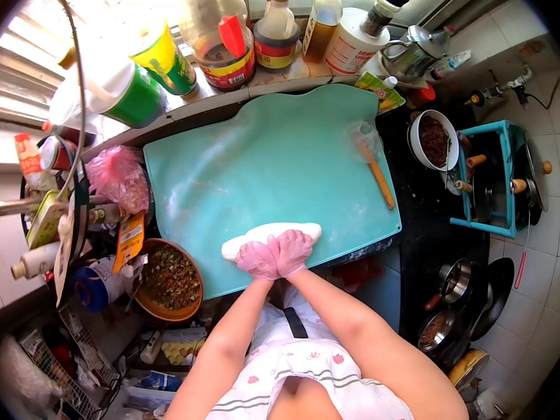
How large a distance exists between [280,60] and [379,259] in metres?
0.84

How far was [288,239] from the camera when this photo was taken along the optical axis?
1.615 ft

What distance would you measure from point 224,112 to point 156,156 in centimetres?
22.3

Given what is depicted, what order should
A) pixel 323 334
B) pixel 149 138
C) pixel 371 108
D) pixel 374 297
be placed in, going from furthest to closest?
pixel 374 297 → pixel 371 108 → pixel 149 138 → pixel 323 334

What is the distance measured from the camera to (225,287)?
1.887ft

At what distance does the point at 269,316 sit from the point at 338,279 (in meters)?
0.80

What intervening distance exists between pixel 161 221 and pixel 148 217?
0.136ft

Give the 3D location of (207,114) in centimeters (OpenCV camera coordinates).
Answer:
(-18.6, -24.9, 49.8)

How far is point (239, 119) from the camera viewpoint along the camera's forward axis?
1.674 feet

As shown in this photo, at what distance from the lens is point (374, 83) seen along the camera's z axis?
0.40 metres

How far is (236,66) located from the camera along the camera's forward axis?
0.32 meters

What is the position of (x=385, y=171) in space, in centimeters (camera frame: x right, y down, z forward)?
(31.4, -11.8, 58.3)

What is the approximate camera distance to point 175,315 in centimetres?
52.1

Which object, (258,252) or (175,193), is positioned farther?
(175,193)

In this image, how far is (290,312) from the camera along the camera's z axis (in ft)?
1.79

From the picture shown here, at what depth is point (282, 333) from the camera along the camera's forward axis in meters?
0.44

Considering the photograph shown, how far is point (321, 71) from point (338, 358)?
1.871ft

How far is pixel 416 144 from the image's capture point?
47.2 centimetres

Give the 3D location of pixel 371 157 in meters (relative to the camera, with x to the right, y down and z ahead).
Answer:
(0.259, -0.152, 0.564)

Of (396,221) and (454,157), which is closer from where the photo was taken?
(454,157)

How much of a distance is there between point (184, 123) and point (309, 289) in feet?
1.70

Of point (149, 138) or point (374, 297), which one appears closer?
point (149, 138)

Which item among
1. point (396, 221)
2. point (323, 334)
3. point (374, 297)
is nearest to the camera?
point (323, 334)
